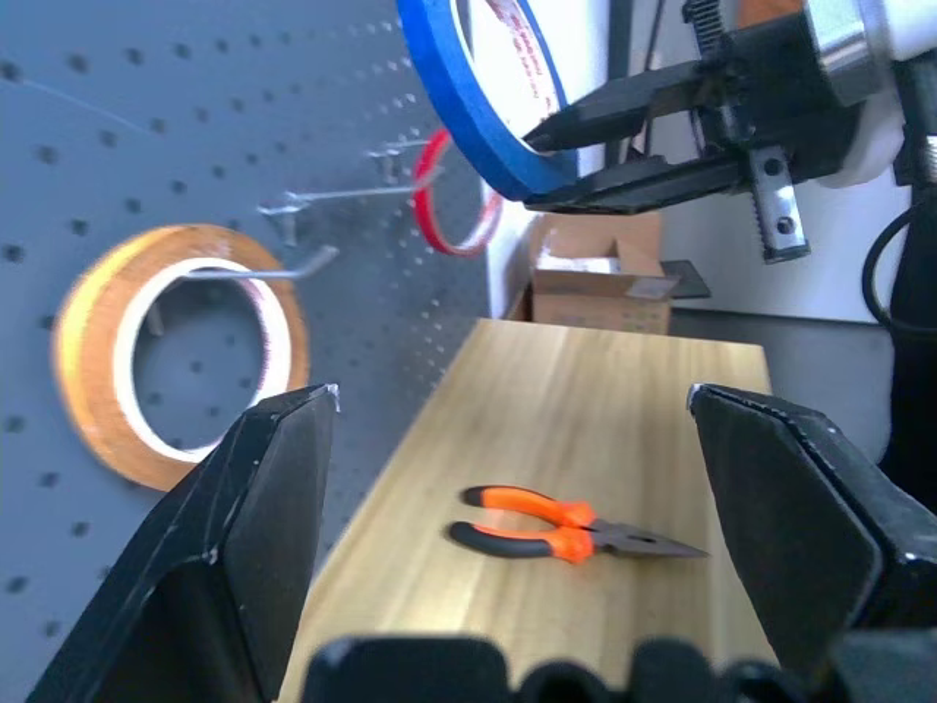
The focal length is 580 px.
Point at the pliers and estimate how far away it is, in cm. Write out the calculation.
Pixel: (565, 535)
Opposite edges: (572, 563), (579, 502)
Apparent size = sqrt((579 - 572)**2 + (563 - 502)**2) = 61 px
True size ~ 4.2 cm
Distance = focal length * true size / apparent size = 580 * 4.2 / 61 = 39.9 cm
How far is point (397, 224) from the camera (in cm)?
42.5
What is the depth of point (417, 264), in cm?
47.5
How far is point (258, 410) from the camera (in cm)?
8.4
